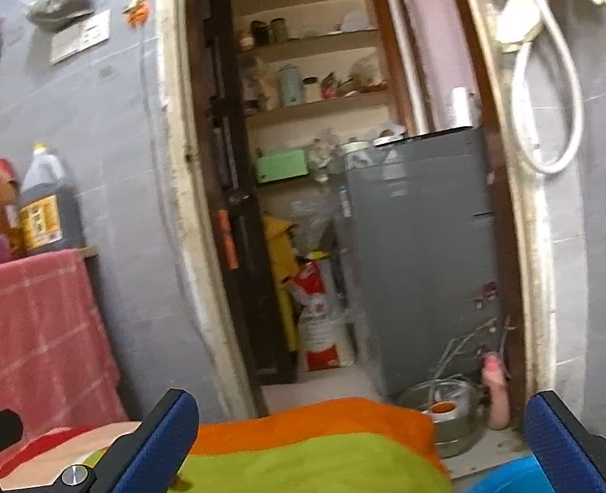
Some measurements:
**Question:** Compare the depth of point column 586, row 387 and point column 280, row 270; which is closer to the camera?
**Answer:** Of point column 586, row 387 and point column 280, row 270, the lower depth value goes to point column 586, row 387.

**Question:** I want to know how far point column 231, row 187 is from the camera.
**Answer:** Point column 231, row 187 lies at roughly 1.55 metres from the camera.

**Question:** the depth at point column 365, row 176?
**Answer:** In camera coordinates, point column 365, row 176 has a depth of 1.09 metres.

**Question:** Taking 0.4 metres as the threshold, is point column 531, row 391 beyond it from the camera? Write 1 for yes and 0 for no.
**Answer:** 1

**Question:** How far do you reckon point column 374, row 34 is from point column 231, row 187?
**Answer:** As the crow flies, point column 374, row 34 to point column 231, row 187 is 1.17 metres.

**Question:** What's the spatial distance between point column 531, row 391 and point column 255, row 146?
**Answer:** The direct distance between point column 531, row 391 and point column 255, row 146 works out to 1.71 metres.

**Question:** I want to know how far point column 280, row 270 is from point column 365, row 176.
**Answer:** The vector from point column 280, row 270 to point column 365, row 176 has a length of 0.72 metres.

